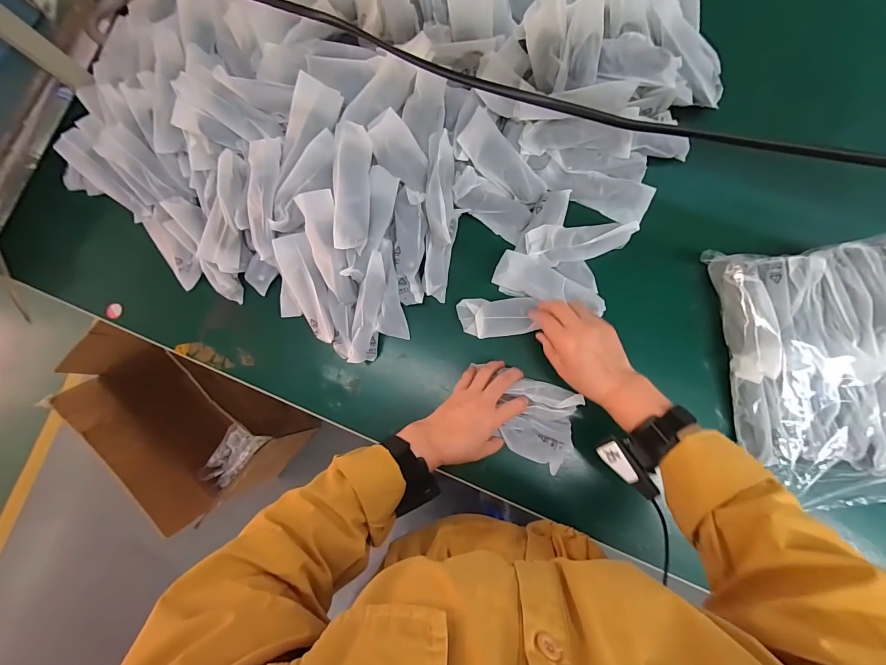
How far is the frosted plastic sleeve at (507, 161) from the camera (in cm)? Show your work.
Endpoints: (469, 121), (535, 203)
Actual size ~ 14.1 cm
Size in pixels = sqrt((535 - 469)**2 + (203 - 121)**2) = 105 px
Focal length ~ 370 px
Depth = focal length * actual size / size in pixels = 370 * 14.1 / 105 = 49.7 cm
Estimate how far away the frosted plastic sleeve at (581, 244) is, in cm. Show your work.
Endpoints: (524, 235), (636, 231)
Actual size ~ 15.1 cm
Size in pixels = sqrt((636 - 524)**2 + (235 - 231)**2) = 112 px
Depth = focal length * actual size / size in pixels = 370 * 15.1 / 112 = 49.9 cm
